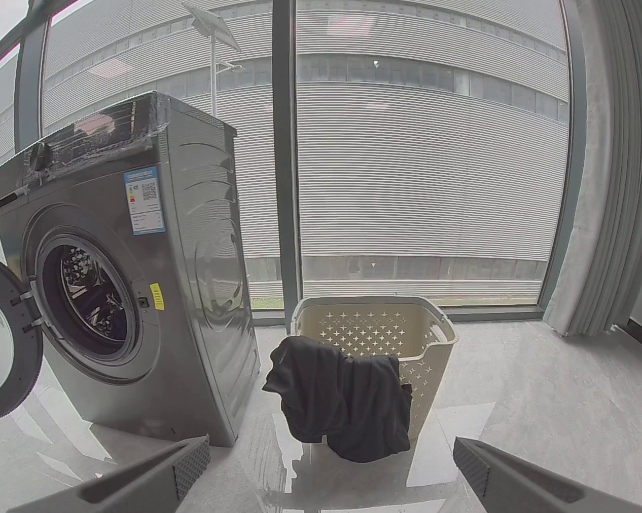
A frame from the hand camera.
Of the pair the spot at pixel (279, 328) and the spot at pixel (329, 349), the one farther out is the spot at pixel (279, 328).
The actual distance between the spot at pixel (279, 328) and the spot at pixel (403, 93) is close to 1239 mm.
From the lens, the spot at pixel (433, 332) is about 662 mm away.
